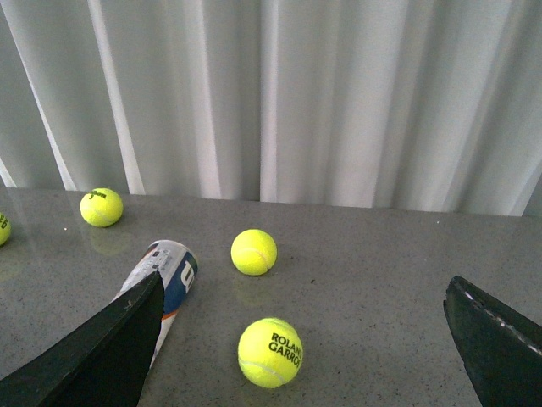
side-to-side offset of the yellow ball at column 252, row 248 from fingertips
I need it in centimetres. 3.5 centimetres to the left
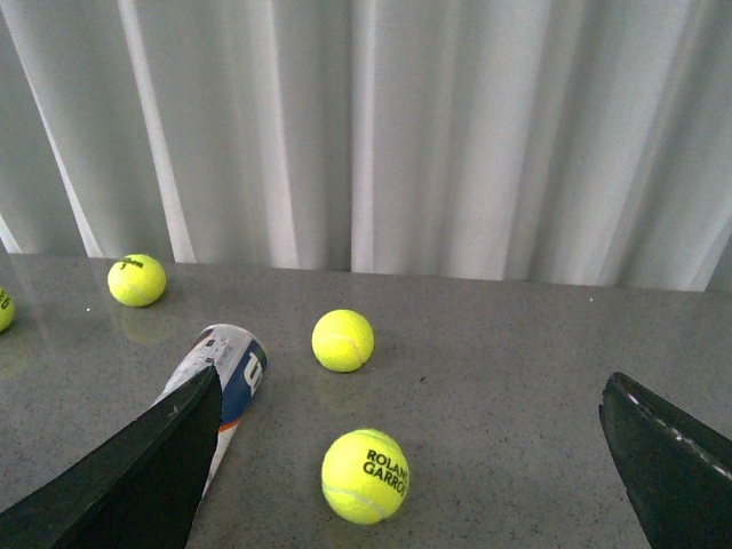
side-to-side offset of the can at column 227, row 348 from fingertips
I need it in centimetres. 13.9 centimetres to the left
